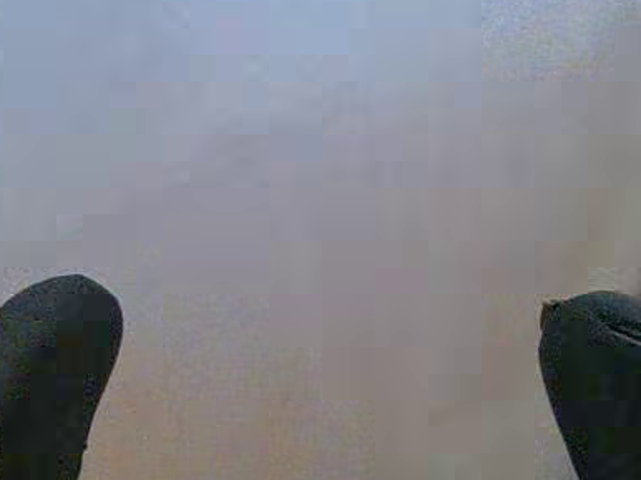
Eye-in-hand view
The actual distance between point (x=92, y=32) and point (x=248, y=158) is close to 83 mm.
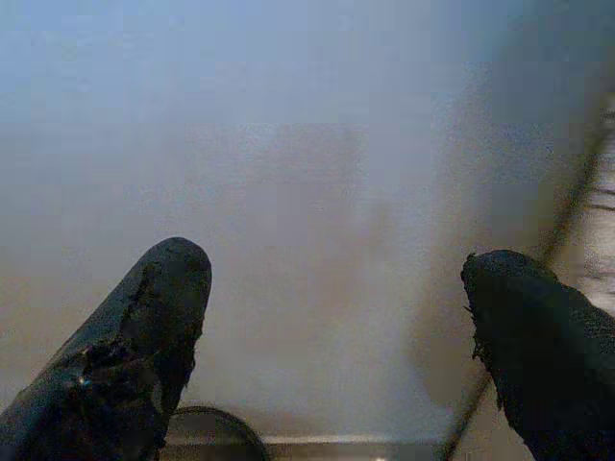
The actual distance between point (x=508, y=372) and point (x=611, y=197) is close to 206 mm.
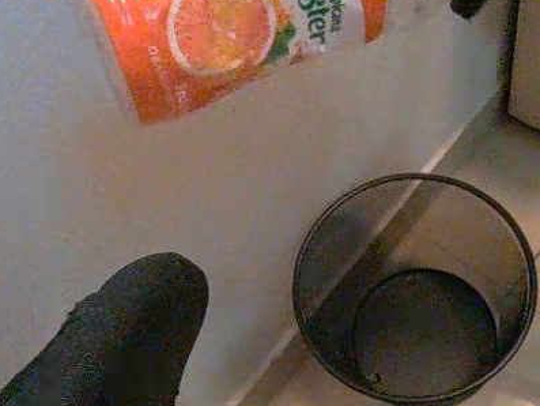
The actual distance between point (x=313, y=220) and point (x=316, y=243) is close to 29 mm.
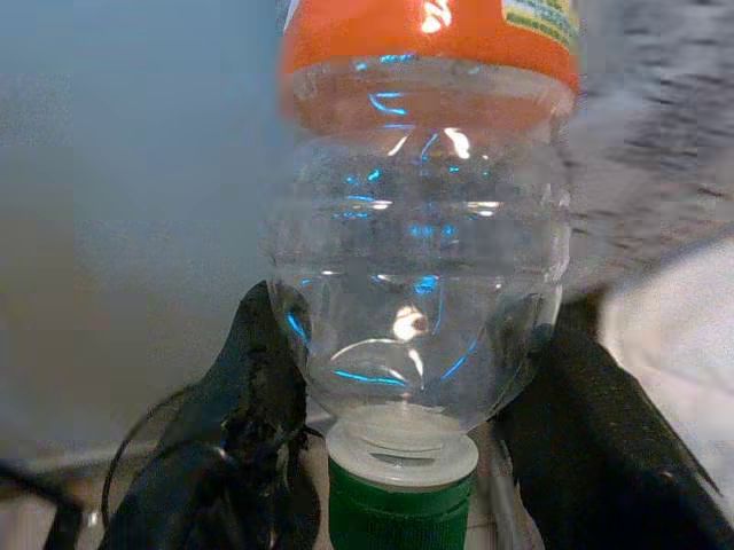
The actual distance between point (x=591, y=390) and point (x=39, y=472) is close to 1024 mm.
